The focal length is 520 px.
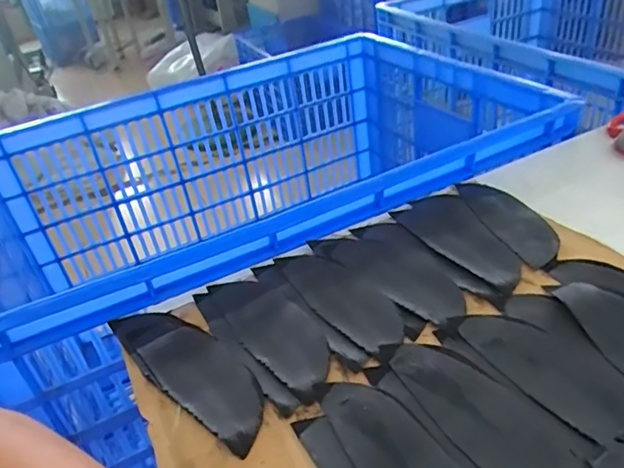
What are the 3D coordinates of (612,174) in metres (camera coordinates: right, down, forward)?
(0.285, -0.056, 0.495)

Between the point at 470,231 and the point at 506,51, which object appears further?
the point at 506,51

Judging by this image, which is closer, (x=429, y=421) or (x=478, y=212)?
(x=429, y=421)

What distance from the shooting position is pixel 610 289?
0.361m

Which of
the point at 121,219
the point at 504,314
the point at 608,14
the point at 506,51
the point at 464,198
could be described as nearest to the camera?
the point at 504,314

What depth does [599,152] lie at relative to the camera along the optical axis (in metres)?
0.531

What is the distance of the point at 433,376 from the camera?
1.057ft

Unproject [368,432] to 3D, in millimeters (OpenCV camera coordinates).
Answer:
(33, 114, 300)

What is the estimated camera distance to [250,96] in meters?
0.862

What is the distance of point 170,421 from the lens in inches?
12.80

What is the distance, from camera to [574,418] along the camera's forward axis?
284 millimetres

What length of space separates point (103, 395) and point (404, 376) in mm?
284

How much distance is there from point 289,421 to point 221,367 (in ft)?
0.202

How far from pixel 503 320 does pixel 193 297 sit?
23.6 cm

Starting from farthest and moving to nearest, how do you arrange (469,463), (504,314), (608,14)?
(608,14) > (504,314) > (469,463)

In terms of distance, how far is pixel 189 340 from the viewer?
37.5cm

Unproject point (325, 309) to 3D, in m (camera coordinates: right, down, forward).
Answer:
(0.010, 0.056, 0.384)

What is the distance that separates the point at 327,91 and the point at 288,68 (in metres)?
0.089

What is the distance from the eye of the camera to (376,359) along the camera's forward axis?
1.123ft

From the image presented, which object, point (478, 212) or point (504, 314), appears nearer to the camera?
point (504, 314)

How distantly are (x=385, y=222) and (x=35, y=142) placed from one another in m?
0.556

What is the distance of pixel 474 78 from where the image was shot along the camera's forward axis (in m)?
0.723

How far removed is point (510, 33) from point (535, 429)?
3.929ft
